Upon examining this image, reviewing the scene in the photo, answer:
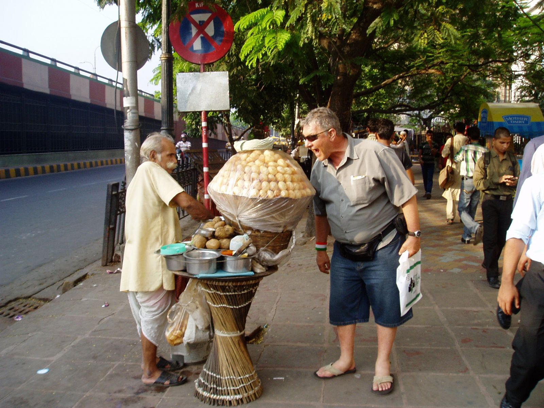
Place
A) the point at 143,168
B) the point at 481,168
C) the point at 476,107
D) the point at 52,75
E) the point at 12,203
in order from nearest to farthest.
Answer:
1. the point at 143,168
2. the point at 481,168
3. the point at 12,203
4. the point at 476,107
5. the point at 52,75

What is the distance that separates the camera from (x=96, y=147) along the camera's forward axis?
93.2ft

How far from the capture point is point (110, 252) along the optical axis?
6.49m

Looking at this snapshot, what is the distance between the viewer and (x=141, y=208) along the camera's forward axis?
10.6 ft

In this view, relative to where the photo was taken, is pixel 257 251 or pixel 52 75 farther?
pixel 52 75

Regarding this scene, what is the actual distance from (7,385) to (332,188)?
256cm

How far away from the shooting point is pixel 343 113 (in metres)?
7.00

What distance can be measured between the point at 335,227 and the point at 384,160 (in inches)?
20.9

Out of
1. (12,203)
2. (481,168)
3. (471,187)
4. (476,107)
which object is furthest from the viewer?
(476,107)

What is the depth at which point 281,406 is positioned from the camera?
300 cm

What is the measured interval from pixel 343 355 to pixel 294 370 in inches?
14.6

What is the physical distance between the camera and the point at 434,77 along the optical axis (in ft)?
48.3

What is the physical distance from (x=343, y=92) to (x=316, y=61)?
2.75 m

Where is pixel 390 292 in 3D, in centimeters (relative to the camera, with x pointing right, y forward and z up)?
(74, 310, -55)

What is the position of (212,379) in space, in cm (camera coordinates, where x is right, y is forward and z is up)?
(-37, 306, -109)

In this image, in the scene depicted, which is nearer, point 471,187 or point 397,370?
point 397,370

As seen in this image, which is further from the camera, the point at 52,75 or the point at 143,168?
the point at 52,75

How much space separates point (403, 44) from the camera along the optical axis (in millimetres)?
10375

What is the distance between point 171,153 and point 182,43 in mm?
2319

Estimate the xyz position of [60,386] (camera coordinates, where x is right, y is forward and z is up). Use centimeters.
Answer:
(-142, 333, -123)

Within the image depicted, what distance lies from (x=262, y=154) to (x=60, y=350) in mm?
2337

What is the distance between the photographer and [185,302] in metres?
3.29

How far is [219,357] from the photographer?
3066 mm
